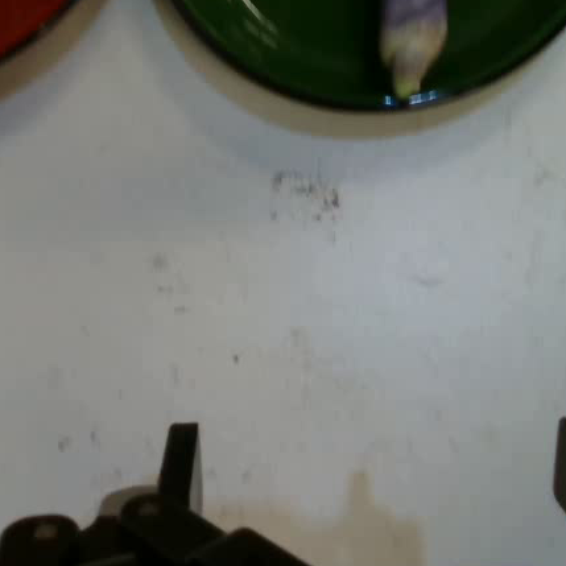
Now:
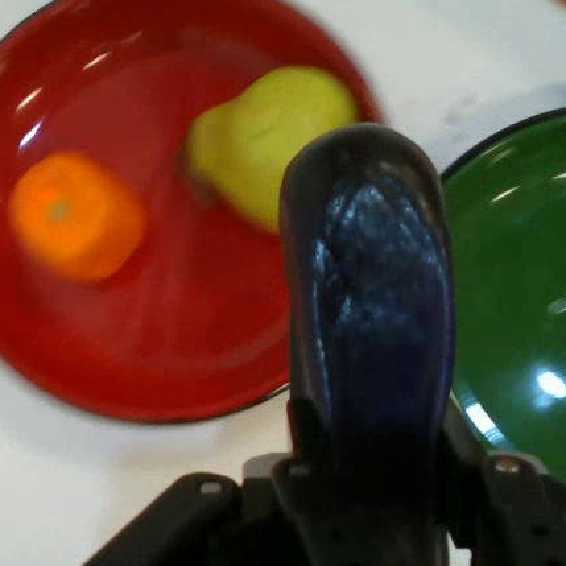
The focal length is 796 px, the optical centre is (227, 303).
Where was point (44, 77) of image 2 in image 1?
out of view
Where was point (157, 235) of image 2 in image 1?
out of view
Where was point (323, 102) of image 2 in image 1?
out of view
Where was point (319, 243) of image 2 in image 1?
out of view
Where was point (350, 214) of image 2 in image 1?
out of view
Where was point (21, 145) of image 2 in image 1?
out of view
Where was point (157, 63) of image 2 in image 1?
out of view
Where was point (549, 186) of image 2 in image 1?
out of view
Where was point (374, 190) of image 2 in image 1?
out of view
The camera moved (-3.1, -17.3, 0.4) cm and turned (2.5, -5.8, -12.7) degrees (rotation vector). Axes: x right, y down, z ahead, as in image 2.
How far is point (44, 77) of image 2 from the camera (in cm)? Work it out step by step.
In image 1: out of view, so can't triangulate
Estimated depth ≈ 45.5 cm
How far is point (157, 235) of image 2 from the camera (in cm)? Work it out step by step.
In image 1: out of view, so can't triangulate
Estimated depth ≈ 44.3 cm
